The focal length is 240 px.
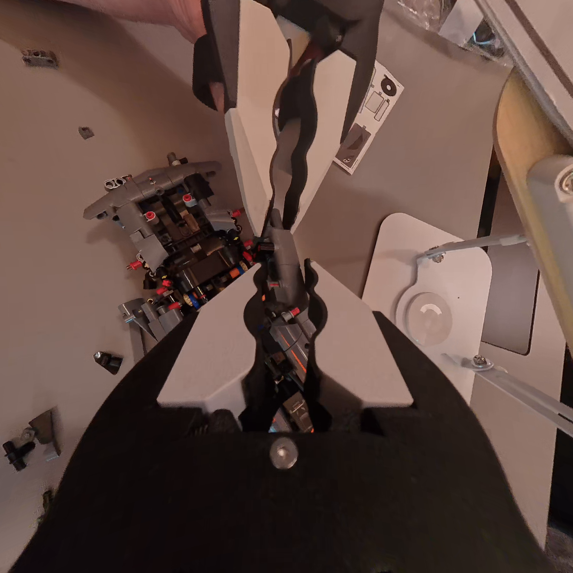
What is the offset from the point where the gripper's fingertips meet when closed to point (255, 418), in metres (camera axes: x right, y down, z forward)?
(-0.024, 0.115, 0.029)

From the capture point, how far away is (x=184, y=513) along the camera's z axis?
0.136 ft

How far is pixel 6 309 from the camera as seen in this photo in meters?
0.194

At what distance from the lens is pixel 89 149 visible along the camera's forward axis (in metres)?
0.218

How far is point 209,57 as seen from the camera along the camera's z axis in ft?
0.405

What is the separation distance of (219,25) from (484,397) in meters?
0.415

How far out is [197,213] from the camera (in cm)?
21.6

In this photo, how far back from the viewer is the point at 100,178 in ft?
0.715

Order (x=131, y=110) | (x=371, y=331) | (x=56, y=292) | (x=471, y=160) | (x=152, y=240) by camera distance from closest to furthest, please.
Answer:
1. (x=371, y=331)
2. (x=152, y=240)
3. (x=56, y=292)
4. (x=131, y=110)
5. (x=471, y=160)

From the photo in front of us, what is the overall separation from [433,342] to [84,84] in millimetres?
435

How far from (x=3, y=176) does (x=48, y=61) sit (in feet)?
0.364

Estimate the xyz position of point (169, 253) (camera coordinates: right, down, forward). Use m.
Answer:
(-0.094, -0.026, 0.193)

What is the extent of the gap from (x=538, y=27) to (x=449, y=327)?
0.250 m

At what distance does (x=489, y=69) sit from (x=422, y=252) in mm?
306

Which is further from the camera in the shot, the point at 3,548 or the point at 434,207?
the point at 434,207

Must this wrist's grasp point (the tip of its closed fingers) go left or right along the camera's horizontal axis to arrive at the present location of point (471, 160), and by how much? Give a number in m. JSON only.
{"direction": "right", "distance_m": 0.250}

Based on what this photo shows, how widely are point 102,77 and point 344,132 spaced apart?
0.806 ft

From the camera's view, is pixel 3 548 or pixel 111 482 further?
pixel 3 548

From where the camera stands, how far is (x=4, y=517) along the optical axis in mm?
183

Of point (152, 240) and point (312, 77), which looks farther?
point (152, 240)

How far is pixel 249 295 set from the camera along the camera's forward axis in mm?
102

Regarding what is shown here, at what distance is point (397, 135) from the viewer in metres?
0.300

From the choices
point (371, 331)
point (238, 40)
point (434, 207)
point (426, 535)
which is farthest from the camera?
point (434, 207)

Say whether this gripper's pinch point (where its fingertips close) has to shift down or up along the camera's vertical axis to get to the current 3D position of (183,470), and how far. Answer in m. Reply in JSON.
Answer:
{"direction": "down", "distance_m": 0.051}

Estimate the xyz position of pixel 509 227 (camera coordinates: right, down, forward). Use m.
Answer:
(0.307, -0.081, 0.331)

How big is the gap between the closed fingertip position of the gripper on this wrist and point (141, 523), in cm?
12.7

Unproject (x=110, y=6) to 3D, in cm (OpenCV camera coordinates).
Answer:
(-13.7, -21.8, 18.7)
